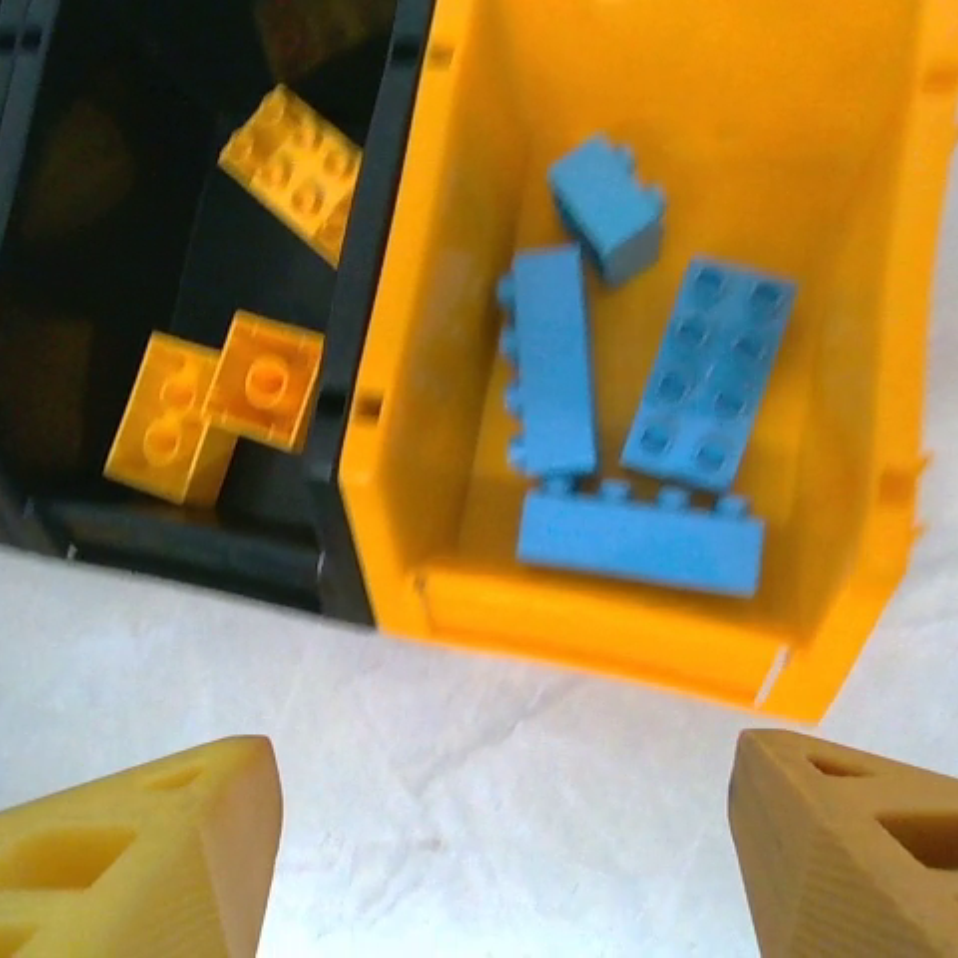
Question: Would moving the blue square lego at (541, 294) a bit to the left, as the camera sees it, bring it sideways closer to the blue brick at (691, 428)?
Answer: no

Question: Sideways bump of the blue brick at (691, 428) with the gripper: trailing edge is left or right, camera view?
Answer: left

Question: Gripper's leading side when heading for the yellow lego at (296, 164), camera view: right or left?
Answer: left

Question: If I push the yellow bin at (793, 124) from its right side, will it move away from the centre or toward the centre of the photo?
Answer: toward the centre

